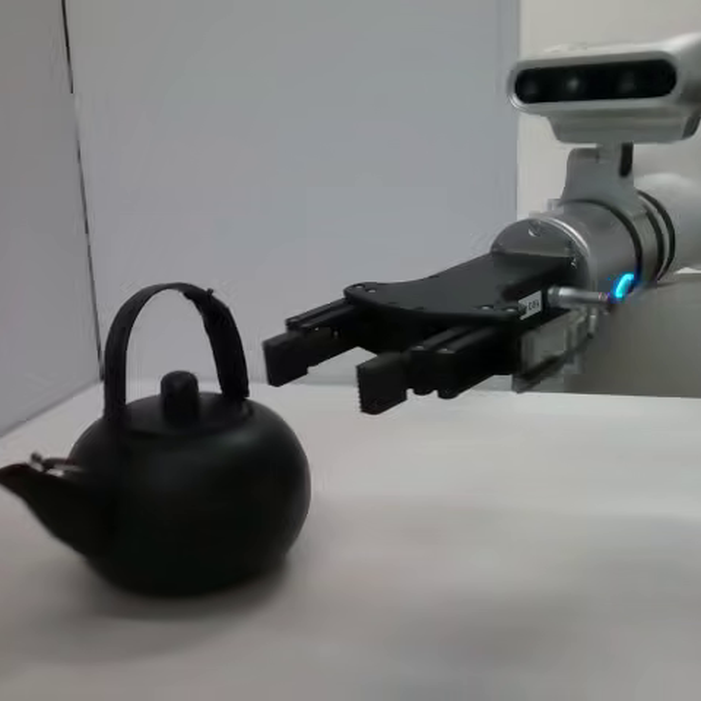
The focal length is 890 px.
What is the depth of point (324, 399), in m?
0.788
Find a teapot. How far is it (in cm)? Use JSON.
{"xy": [178, 495], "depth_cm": 42.8}
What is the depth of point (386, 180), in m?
0.768
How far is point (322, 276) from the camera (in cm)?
80.7
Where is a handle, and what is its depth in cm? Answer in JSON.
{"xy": [216, 317], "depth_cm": 48.8}
